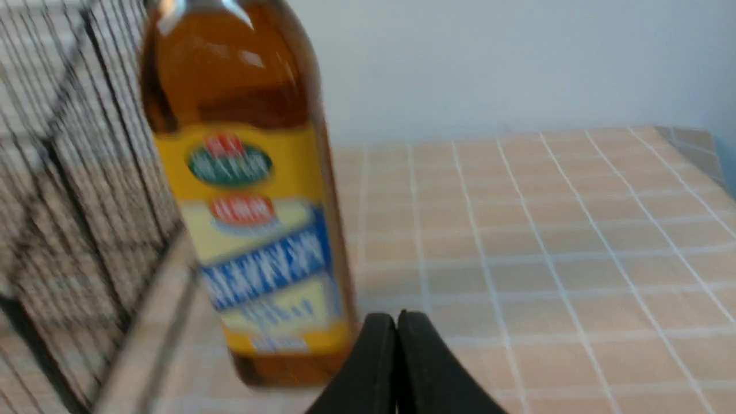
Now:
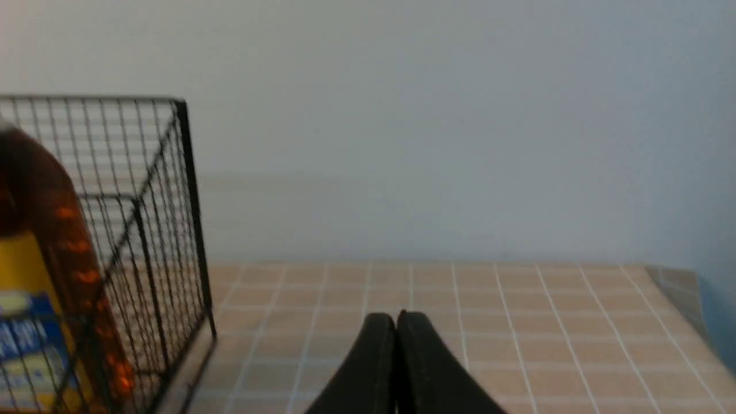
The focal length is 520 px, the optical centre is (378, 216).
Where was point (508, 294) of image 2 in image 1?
[511, 159]
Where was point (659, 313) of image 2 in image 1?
[671, 163]
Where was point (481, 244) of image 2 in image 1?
[482, 118]
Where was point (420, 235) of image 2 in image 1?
[417, 113]
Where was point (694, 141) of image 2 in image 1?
out of view
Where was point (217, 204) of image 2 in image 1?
hidden
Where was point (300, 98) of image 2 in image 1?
out of view
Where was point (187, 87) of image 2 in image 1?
out of view
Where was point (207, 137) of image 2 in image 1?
hidden
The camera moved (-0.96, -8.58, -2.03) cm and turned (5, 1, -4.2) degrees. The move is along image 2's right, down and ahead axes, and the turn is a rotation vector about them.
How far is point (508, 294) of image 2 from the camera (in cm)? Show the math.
Match in image 1: (511, 159)
Lens distortion: small
Corrected for the turn = (511, 159) rotated by (-5, -1, 4.2) degrees = (503, 214)
Parallax in y = 214 - 294 = -80 px
Pixels from centre = 214 - 216 = -2 px
Depth = (focal length * move down - pixels from centre * move ahead) / parallax = (520 * (-8.58) - (-2) * (-2.03)) / (-80) = (-4461.6 - 4.06) / (-80) = -4465.66 / (-80) = 55.8 cm
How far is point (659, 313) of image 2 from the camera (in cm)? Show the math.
Match in image 1: (671, 163)
Lens distortion: small
Corrected for the turn = (671, 163) rotated by (-5, -1, 4.2) degrees = (660, 230)
Parallax in y = 230 - 313 = -83 px
Pixels from centre = 230 - 216 = 14 px
Depth = (focal length * move down - pixels from centre * move ahead) / parallax = (520 * (-8.58) - 14 * (-2.03)) / (-83) = (-4461.6 - (-28.42)) / (-83) = -4433.18 / (-83) = 53.4 cm
